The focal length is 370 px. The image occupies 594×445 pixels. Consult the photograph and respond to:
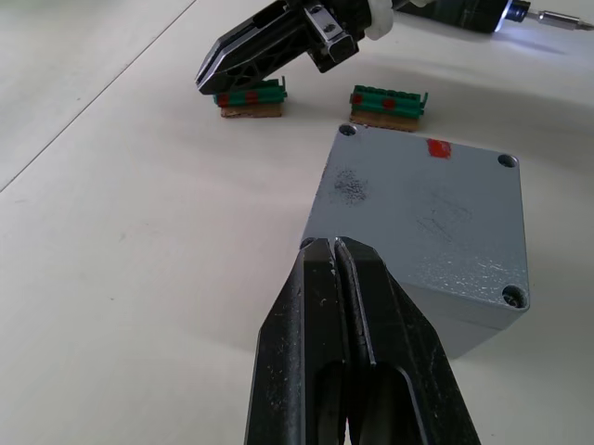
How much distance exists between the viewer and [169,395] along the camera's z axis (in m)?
0.152

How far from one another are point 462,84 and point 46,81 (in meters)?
0.320

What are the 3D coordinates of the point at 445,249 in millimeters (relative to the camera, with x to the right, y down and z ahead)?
(51, 10, 125)

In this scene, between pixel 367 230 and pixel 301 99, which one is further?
pixel 301 99

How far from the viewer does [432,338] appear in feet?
0.208

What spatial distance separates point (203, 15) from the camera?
328 mm

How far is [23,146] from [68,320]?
14.2 cm

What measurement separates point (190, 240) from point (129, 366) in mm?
67

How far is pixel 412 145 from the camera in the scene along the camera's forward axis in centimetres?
15.4

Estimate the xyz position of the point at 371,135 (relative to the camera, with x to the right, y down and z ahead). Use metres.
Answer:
(0.032, -0.037, 0.157)

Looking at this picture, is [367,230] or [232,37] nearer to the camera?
[367,230]

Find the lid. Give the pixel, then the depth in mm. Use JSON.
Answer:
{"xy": [428, 212], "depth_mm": 134}

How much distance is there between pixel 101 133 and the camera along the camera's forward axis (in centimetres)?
24.4

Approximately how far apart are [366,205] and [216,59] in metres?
0.149

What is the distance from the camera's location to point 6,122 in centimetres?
25.6

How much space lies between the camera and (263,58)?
219 mm

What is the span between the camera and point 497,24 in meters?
0.292

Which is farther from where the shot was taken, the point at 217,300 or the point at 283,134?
the point at 283,134
